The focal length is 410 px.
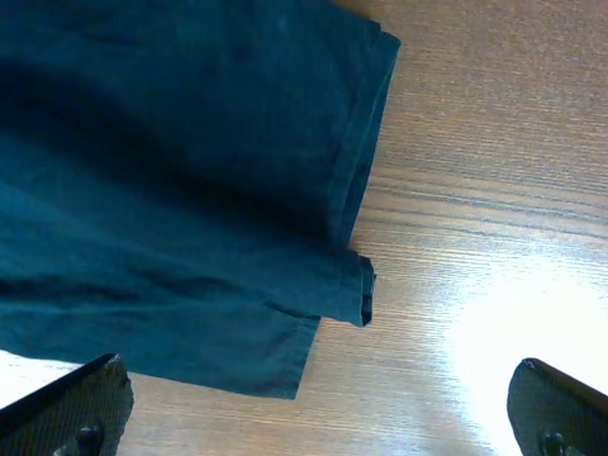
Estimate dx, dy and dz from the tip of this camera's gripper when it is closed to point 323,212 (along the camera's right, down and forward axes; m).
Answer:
(0.010, -0.045, 0.178)

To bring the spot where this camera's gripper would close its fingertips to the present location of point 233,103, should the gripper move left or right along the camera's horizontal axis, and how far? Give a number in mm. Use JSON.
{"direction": "left", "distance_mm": 47}

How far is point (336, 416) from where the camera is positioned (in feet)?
1.054

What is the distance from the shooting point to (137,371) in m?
0.317

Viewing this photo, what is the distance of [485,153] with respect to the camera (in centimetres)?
26.1

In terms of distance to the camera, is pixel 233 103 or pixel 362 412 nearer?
pixel 233 103

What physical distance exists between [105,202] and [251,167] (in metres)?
0.094

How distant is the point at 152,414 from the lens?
33.1cm

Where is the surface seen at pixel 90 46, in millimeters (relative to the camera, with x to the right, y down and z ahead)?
(-132, -113, 257)

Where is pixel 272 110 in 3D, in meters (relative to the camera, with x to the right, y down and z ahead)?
(-0.019, -0.074, 0.259)

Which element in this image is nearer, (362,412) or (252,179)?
(252,179)

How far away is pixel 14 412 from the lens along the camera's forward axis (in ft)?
0.218

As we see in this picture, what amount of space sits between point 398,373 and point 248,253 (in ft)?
0.496

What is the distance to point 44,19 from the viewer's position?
0.255 meters

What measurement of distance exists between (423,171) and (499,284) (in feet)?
0.324

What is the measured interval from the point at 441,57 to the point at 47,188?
26.0cm

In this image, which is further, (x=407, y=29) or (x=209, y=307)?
(x=209, y=307)

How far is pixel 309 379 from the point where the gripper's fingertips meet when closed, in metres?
0.234

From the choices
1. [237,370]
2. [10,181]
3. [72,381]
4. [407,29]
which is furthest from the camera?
[237,370]

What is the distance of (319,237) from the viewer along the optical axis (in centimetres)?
27.9

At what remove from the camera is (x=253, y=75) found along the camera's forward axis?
0.834ft

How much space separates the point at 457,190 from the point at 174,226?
0.185m

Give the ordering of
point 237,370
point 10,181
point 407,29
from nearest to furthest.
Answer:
point 407,29
point 10,181
point 237,370

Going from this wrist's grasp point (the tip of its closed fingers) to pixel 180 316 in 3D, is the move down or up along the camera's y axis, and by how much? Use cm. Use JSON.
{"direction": "down", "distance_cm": 2.9}

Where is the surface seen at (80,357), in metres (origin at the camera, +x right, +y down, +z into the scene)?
(-0.169, 0.098, 0.315)

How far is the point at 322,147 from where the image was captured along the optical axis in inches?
10.33

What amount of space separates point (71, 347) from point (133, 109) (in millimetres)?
184
